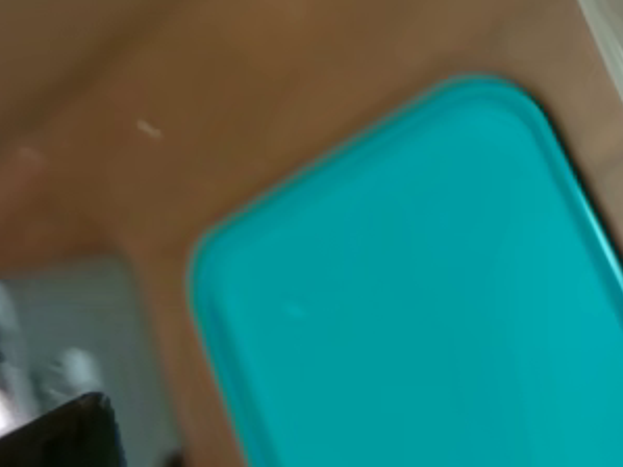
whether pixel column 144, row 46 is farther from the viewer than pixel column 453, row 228 Yes
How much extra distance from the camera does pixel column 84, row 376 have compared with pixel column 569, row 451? 18.1 cm
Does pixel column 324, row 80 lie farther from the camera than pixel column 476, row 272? Yes
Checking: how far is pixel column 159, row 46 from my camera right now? 55.4 cm
